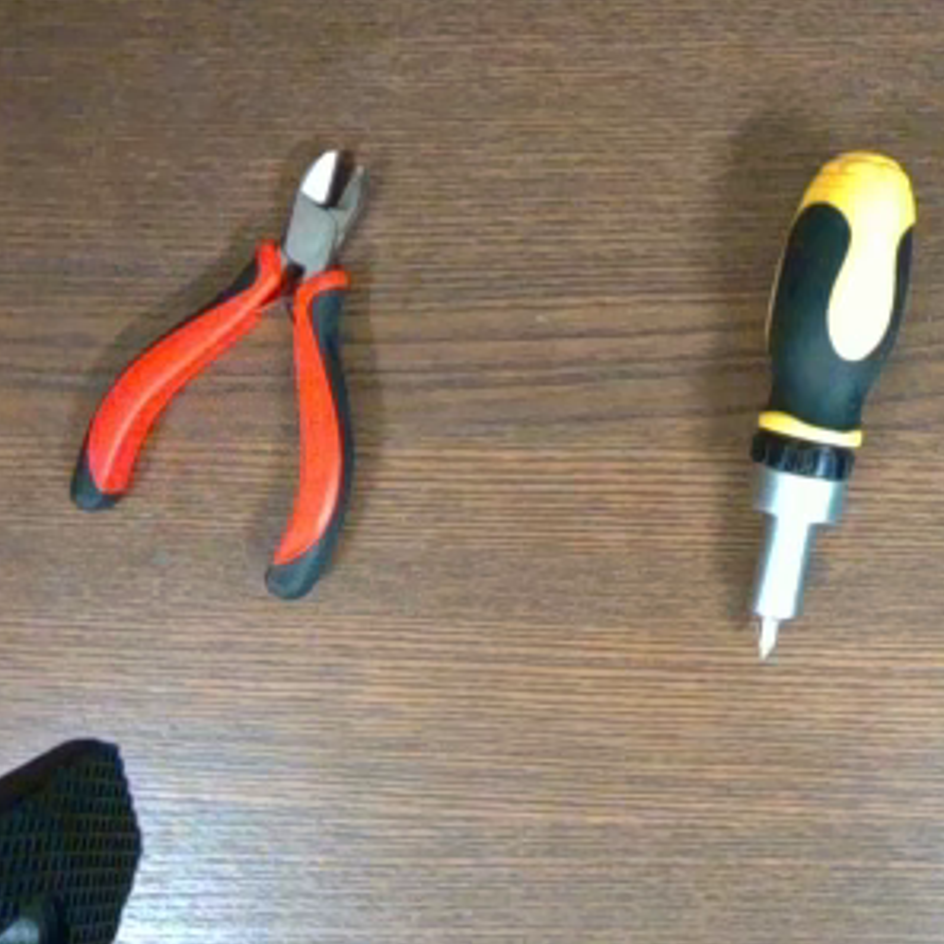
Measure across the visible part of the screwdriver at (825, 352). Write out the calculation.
Actual span ≈ 12.1 cm
Edges: (759, 644), (872, 153)
Apparent span = √((872 − 759)² + (644 − 153)²) = 504 px
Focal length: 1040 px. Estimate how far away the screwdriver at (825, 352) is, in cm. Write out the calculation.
Distance = focal length × actual span ÷ apparent span = 1040 × 12.1 ÷ 504 = 25.0 cm
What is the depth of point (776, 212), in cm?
26.0
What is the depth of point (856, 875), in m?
0.259
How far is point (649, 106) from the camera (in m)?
0.261
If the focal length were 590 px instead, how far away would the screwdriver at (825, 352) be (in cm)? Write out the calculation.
Distance = focal length × actual span ÷ apparent span = 590 × 12.1 ÷ 504 = 14.2 cm
